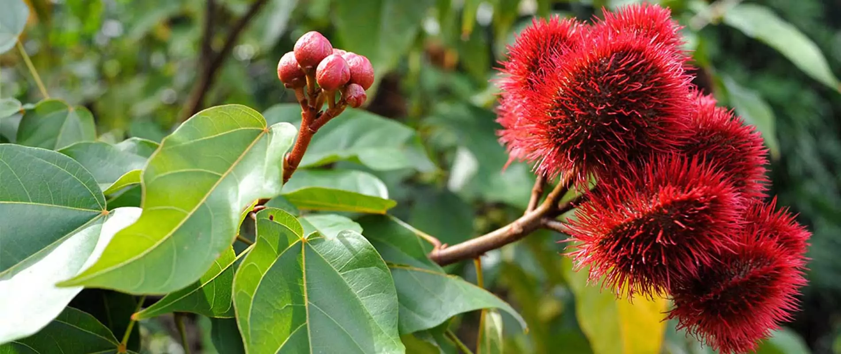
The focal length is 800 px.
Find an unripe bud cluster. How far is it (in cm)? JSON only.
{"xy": [326, 68], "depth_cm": 20.3}
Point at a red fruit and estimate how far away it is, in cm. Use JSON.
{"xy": [605, 108], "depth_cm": 22.2}
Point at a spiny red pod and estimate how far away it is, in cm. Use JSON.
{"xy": [655, 225], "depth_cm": 21.3}
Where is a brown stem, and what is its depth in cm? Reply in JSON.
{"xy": [503, 231], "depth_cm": 25.6}
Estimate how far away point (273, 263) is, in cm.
21.0
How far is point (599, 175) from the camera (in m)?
0.230
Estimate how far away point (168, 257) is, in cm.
17.6
